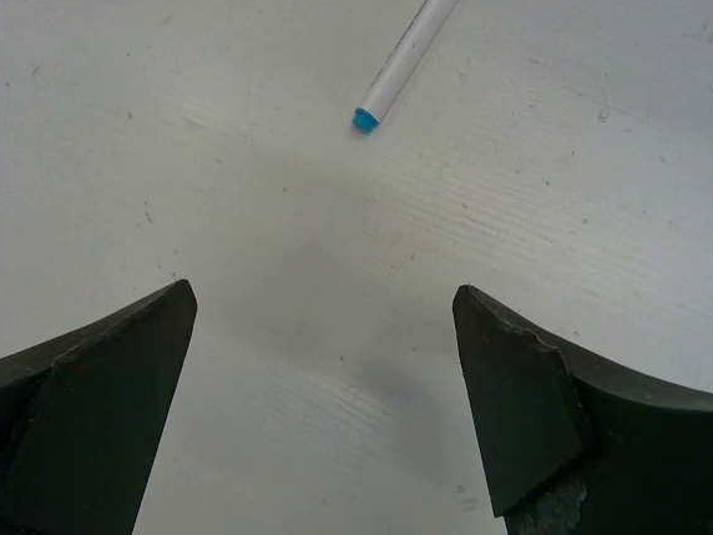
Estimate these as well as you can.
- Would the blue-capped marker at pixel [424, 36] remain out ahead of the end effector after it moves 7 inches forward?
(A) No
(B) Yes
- (A)
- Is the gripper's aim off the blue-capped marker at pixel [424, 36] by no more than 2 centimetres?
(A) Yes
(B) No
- (B)
